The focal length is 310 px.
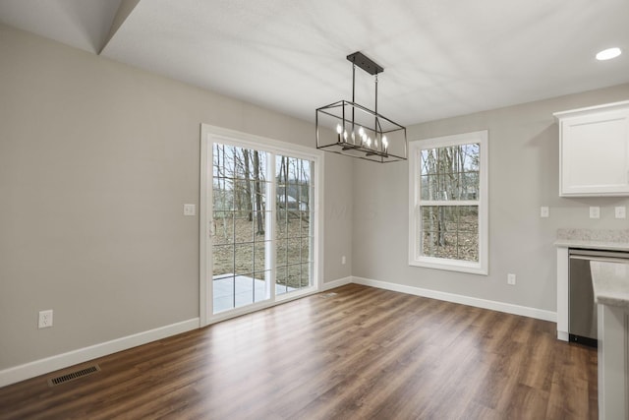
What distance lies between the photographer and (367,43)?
2412 mm

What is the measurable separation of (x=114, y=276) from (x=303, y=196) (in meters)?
2.55

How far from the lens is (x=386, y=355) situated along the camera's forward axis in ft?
8.72

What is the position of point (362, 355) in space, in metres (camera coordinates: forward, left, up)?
(2.65, -0.40, -1.23)

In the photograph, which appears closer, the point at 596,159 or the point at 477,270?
the point at 596,159

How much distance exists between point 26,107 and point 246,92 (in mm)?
1849

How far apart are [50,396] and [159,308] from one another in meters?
1.01

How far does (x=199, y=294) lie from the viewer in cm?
328

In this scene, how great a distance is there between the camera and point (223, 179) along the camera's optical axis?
352cm

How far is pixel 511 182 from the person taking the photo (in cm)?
377

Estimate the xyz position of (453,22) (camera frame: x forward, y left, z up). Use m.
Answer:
(2.13, -0.95, 1.28)

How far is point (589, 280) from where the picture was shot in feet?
9.27

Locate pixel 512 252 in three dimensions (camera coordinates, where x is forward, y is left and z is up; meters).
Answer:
(3.76, -2.38, -0.51)

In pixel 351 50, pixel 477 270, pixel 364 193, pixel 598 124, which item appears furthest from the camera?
pixel 364 193

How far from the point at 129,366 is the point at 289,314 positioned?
170cm

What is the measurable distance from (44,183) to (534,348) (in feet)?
14.0

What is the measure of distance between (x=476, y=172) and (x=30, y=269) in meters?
4.67

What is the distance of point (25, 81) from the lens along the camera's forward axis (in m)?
2.28

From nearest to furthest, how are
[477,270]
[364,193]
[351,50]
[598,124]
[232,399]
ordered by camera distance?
[232,399], [351,50], [598,124], [477,270], [364,193]

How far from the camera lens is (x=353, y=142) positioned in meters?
2.51

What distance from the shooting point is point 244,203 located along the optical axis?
12.2 ft

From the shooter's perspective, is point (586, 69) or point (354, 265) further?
point (354, 265)
